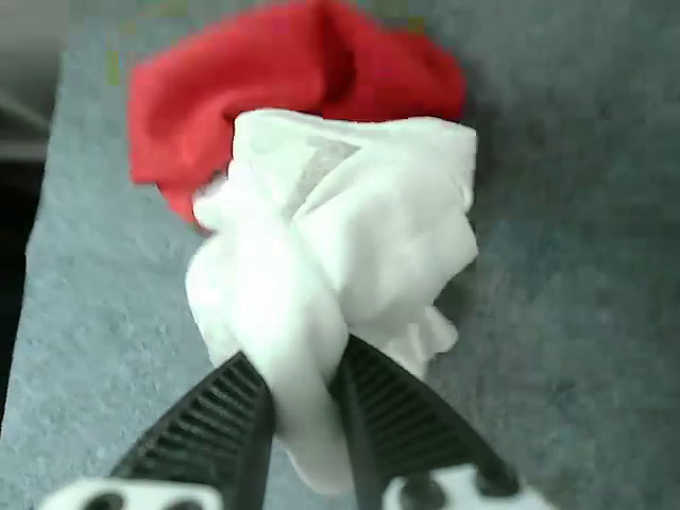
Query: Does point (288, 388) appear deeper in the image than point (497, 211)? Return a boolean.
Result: false
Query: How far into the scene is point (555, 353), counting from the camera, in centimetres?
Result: roughly 26.4cm
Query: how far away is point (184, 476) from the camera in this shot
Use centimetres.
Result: roughly 7.9cm
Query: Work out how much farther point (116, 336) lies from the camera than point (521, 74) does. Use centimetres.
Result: roughly 8.4cm
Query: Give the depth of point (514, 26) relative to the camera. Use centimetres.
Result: roughly 28.3cm
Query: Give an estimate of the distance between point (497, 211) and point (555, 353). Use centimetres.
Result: roughly 8.5cm
